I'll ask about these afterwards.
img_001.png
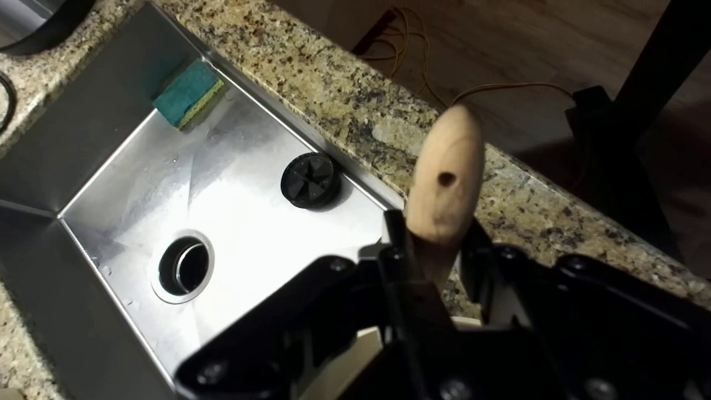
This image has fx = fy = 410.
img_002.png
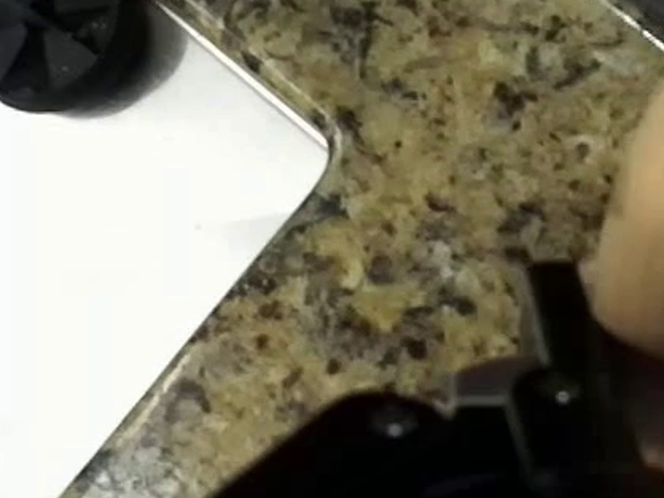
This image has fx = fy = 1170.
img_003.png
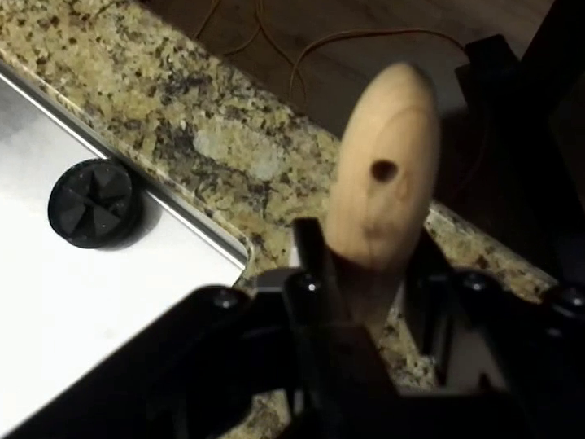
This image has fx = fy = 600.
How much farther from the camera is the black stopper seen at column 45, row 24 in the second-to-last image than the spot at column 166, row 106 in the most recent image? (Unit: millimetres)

135 mm

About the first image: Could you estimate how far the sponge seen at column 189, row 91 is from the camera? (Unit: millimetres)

684 mm

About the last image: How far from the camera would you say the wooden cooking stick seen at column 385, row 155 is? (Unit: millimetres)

134 mm

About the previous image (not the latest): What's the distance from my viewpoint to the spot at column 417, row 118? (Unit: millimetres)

358 mm

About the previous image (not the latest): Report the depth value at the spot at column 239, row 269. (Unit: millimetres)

533 mm

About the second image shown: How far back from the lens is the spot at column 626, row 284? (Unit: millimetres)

142 mm

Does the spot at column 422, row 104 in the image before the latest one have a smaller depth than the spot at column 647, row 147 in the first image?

yes

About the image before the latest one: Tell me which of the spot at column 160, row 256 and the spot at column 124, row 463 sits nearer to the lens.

the spot at column 124, row 463

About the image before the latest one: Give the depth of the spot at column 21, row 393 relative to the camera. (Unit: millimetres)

558 mm

